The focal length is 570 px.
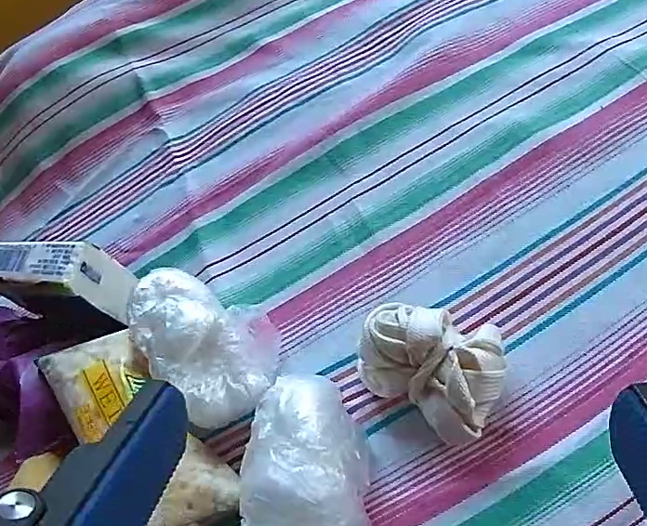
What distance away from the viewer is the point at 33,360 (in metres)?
0.229

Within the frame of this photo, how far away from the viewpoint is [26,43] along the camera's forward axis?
374 mm

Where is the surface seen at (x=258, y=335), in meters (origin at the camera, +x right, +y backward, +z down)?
(-0.026, -0.228, 0.029)

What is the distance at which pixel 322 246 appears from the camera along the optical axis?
255 mm

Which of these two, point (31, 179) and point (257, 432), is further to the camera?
point (31, 179)

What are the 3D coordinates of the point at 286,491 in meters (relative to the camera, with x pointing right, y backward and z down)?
(-0.013, -0.166, 0.070)

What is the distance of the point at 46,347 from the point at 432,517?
7.39 inches

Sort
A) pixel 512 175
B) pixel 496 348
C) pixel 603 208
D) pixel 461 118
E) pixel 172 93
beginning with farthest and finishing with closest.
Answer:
pixel 172 93
pixel 461 118
pixel 512 175
pixel 603 208
pixel 496 348

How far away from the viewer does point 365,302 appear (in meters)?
0.233

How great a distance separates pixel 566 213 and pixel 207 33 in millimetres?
270

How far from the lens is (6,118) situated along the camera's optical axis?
1.178 ft

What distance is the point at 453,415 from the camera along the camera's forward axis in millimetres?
179

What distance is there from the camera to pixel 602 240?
20.6 centimetres

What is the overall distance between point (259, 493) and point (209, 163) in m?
0.196

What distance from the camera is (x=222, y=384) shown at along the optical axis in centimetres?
21.1

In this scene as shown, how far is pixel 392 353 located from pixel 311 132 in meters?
0.145

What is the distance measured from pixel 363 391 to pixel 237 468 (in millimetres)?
59

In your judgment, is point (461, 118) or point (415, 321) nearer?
point (415, 321)

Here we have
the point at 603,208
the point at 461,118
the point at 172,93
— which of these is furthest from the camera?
the point at 172,93

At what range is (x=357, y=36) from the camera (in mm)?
325

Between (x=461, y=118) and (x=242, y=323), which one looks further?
(x=461, y=118)

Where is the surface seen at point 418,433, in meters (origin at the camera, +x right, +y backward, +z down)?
(0.033, -0.195, 0.061)
